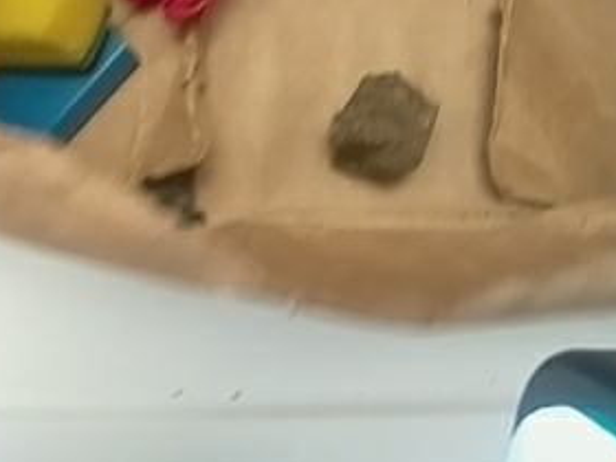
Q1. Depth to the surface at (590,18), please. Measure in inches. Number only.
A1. 10

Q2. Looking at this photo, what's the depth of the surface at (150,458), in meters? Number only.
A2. 0.26

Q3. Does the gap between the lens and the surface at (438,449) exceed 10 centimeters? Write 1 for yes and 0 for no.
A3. 1

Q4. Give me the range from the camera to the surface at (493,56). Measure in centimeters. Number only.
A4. 27

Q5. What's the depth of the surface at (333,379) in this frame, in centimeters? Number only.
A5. 27

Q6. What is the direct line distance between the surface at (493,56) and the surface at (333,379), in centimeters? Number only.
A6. 13

